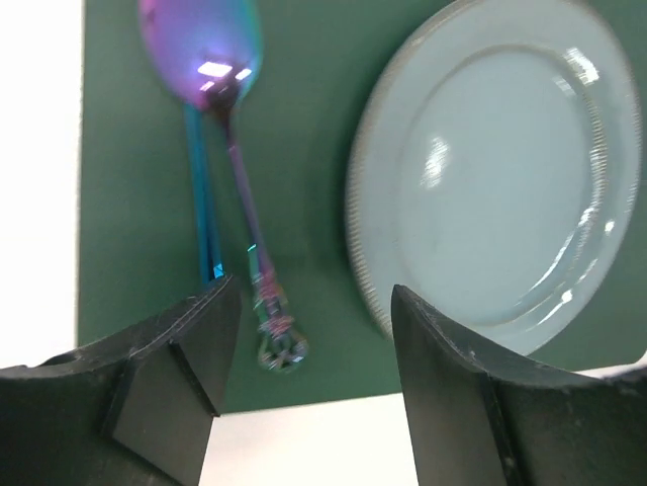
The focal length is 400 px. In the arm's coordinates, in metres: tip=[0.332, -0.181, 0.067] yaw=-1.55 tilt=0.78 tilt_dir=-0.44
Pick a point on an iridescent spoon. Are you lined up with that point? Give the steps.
Iridescent spoon: at (203, 43)
Going straight down, the gripper lands at: (274, 256)
Error right in the image: about -0.031 m
Error up in the image: about 0.093 m
Image right, in the arm's axes = (cos(yaw), sin(yaw)) = (cos(-1.55), sin(-1.55)) = (0.021, -1.000)
Image up, in the arm's axes = (-sin(yaw), cos(yaw)) = (1.000, 0.021)
Move = error right * image right + error up * image up = -0.031 * (0.021, -1.000) + 0.093 * (1.000, 0.021) = (0.092, 0.033) m
New position = tip + move = (0.332, -0.181) + (0.092, 0.033) = (0.424, -0.148) m
Distance to move = sqrt(0.092^2 + 0.033^2) = 0.098 m
Lined up (within 0.02 m)? 0.098 >= 0.02, so no
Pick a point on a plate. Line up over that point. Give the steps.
Plate: at (495, 169)
Going straight down, the gripper lands at: (274, 256)
Error right in the image: about 0.135 m
Error up in the image: about 0.043 m
Image right, in the arm's axes = (cos(yaw), sin(yaw)) = (cos(-1.55), sin(-1.55)) = (0.021, -1.000)
Image up, in the arm's axes = (-sin(yaw), cos(yaw)) = (1.000, 0.021)
Move = error right * image right + error up * image up = 0.135 * (0.021, -1.000) + 0.043 * (1.000, 0.021) = (0.046, -0.134) m
New position = tip + move = (0.332, -0.181) + (0.046, -0.134) = (0.378, -0.315) m
Distance to move = sqrt(0.046^2 + (-0.134)^2) = 0.142 m
Already lined up (within 0.02 m)? 0.142 >= 0.02, so no
